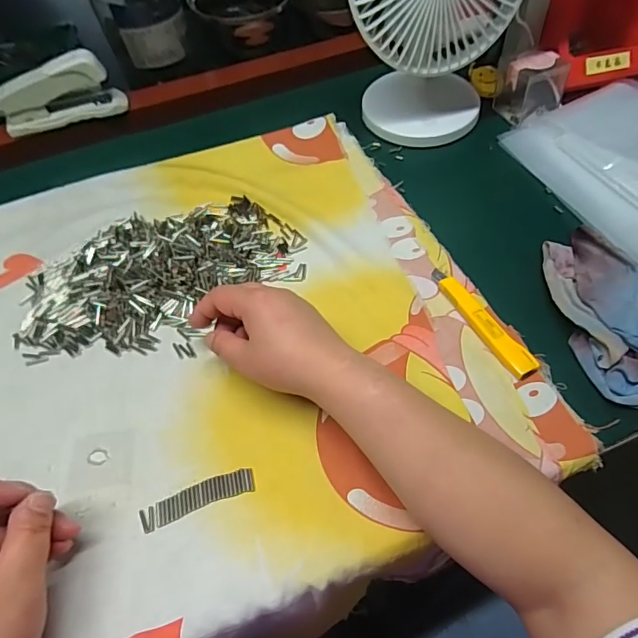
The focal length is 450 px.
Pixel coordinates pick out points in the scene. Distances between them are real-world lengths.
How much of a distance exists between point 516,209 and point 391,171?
5.49 inches

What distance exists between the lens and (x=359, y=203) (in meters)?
0.483

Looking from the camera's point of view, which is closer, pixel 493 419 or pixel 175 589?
pixel 175 589

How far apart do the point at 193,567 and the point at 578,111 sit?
58.5 centimetres

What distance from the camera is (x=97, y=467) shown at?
348mm

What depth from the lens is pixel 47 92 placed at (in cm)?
55.7

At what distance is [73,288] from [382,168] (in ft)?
1.069

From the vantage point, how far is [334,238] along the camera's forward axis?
17.98 inches

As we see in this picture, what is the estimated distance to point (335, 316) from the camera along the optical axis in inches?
15.59

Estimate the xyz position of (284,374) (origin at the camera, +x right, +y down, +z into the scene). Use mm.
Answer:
(-21, 39, 309)

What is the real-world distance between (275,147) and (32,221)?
25.5cm

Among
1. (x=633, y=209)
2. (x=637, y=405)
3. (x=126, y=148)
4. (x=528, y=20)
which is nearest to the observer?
(x=637, y=405)

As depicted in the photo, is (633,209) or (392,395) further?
(633,209)

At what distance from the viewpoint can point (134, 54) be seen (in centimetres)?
62.0

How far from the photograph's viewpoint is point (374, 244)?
17.55 inches

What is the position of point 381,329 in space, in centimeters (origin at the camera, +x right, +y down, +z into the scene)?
(5.6, 1.1, 38.2)

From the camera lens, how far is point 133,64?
0.632 m

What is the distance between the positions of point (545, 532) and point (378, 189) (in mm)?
373

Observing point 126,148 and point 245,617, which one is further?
point 126,148

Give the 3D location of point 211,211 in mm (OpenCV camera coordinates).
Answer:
(-102, -103, 493)

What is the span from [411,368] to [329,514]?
0.130 metres

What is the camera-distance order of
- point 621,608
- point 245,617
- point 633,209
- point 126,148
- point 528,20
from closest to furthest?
point 621,608
point 245,617
point 633,209
point 528,20
point 126,148

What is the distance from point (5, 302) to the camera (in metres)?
0.456
